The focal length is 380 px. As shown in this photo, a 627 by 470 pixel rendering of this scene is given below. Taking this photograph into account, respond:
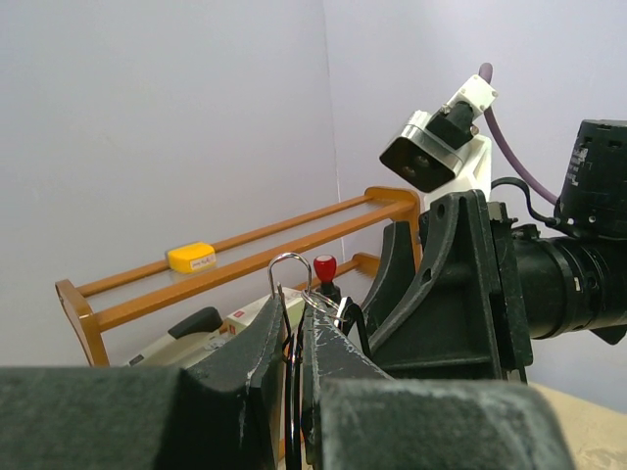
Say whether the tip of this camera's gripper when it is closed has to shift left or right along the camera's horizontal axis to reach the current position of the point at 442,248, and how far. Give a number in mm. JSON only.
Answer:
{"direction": "right", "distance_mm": 65}

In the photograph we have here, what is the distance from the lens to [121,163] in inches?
19.32

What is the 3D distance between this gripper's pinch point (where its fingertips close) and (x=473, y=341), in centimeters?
8.7

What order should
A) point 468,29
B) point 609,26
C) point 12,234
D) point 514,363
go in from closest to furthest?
point 514,363
point 12,234
point 609,26
point 468,29

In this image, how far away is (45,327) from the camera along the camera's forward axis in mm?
456

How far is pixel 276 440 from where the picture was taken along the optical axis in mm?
81

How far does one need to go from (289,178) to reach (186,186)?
8.28 inches

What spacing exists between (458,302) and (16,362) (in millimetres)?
507

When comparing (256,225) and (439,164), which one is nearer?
(439,164)

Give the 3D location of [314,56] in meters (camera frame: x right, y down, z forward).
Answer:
(-0.006, -0.344, 0.717)

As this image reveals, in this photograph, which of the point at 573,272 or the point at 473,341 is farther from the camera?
the point at 573,272

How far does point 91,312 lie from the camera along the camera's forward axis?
314 millimetres

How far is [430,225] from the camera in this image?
19.0cm

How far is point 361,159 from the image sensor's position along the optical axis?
76.1 centimetres

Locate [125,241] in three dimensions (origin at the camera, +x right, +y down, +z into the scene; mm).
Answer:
(-260, 4, 511)

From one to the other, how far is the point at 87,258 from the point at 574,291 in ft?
1.679

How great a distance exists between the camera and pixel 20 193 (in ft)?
1.369

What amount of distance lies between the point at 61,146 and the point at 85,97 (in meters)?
0.065

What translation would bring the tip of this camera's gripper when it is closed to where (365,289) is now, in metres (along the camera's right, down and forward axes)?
(0.090, 0.063, 0.510)

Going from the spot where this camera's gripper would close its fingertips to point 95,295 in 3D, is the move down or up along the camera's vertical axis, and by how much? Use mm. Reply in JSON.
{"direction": "down", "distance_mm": 33}

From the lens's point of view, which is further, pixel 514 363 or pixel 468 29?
pixel 468 29

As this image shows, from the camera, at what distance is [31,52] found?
1.324 ft

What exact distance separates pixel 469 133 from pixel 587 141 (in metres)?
0.062

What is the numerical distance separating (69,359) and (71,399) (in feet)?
1.824

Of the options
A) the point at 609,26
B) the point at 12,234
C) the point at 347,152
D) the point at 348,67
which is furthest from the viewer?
the point at 347,152

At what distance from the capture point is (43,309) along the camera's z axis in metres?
0.452

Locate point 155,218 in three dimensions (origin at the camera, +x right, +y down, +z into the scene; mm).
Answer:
(-231, -28, 537)
